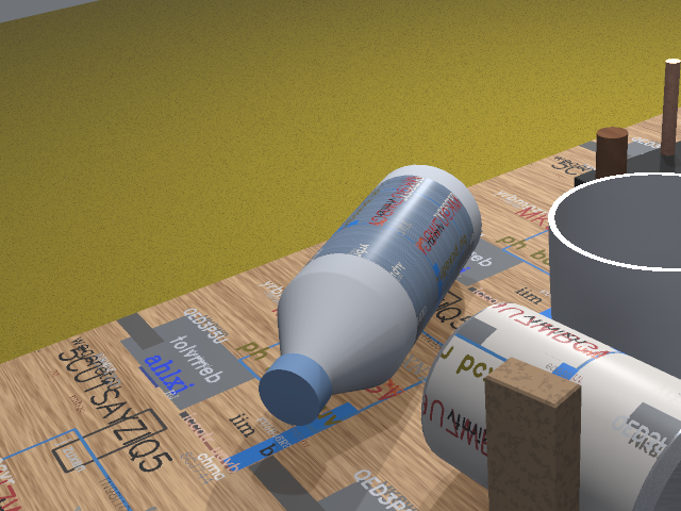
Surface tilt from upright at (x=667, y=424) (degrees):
76
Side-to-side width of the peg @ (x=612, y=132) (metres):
0.019
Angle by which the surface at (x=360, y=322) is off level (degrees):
54
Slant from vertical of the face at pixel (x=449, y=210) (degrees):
41
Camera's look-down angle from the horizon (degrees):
28
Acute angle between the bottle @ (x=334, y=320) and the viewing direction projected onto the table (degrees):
27
